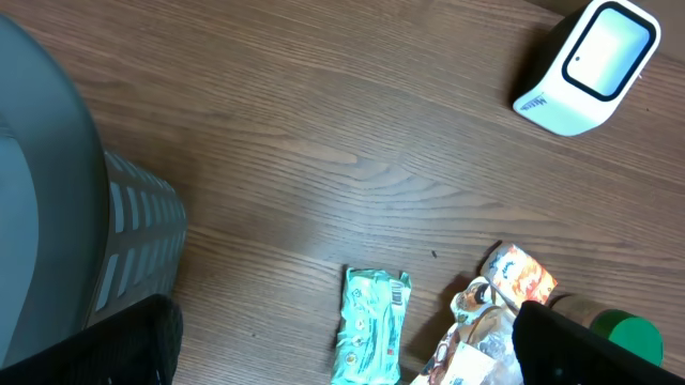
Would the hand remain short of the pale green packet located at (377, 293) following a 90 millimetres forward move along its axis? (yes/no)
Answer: yes
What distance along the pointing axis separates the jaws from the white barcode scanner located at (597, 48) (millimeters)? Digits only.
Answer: 319
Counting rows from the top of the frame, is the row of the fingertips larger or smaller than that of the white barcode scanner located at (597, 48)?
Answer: larger
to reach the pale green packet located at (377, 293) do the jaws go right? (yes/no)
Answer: yes
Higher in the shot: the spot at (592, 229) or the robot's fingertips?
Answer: the spot at (592, 229)
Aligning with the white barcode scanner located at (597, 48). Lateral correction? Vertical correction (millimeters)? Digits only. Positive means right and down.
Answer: (+264, -50)
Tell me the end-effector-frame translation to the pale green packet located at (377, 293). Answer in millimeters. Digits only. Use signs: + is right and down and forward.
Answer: (+35, +185, +214)
